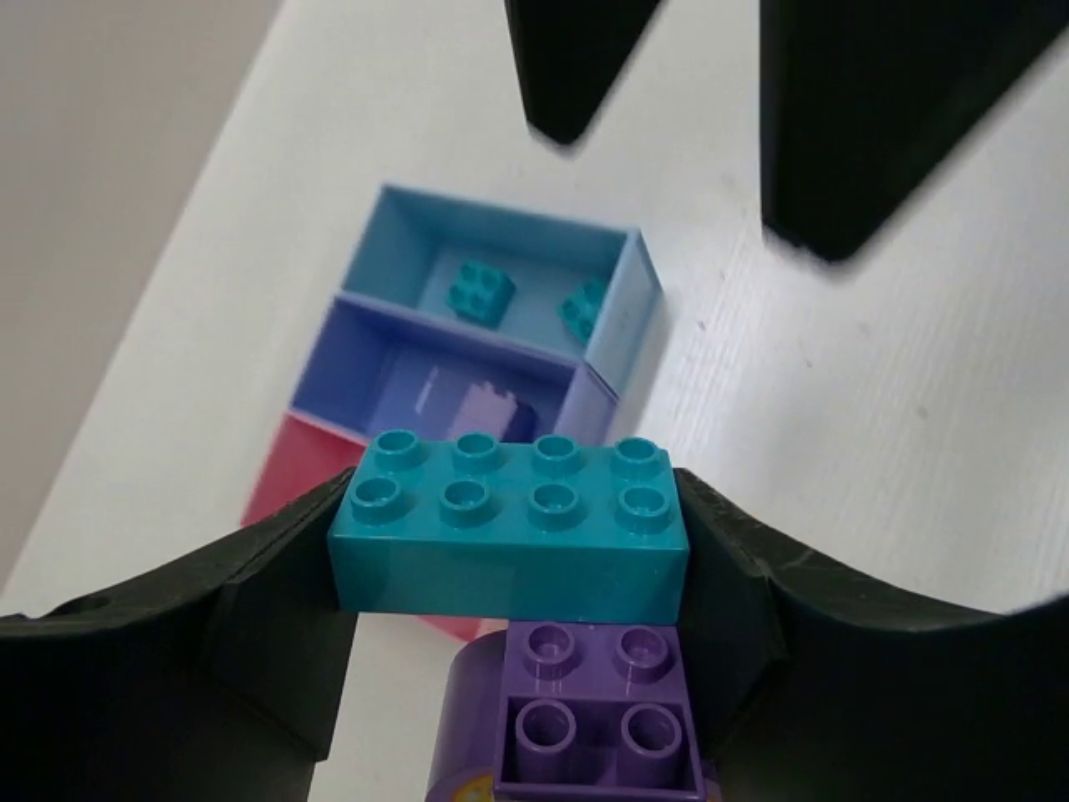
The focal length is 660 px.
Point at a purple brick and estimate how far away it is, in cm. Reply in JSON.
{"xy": [595, 725], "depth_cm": 10.4}
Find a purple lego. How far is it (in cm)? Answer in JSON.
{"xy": [491, 410], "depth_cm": 37.5}
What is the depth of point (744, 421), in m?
0.361
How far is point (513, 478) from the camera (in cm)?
12.7
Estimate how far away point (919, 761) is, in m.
0.053
